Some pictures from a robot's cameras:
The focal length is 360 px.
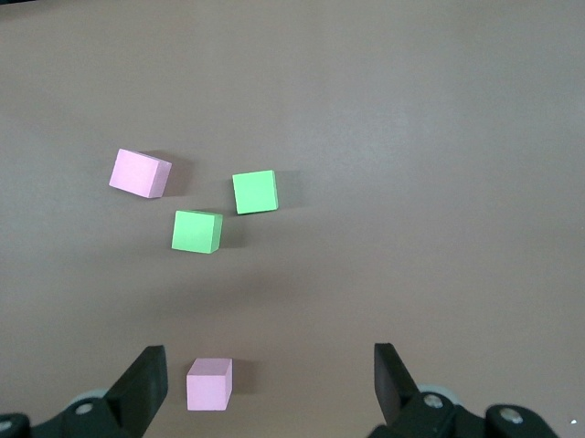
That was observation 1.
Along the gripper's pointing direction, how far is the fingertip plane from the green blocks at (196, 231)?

37.5 cm

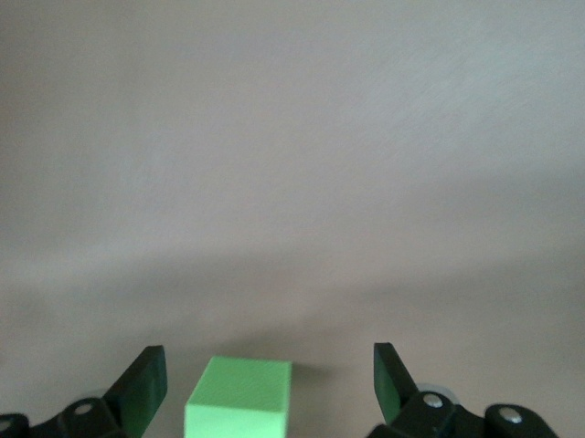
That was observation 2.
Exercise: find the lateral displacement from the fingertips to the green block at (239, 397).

2.2 cm left

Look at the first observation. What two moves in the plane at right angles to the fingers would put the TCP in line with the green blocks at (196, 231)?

13.3 cm left and 0.0 cm up

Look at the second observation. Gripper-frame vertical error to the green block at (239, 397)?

5.4 cm down

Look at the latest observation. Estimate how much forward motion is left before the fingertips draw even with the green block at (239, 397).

4.5 cm

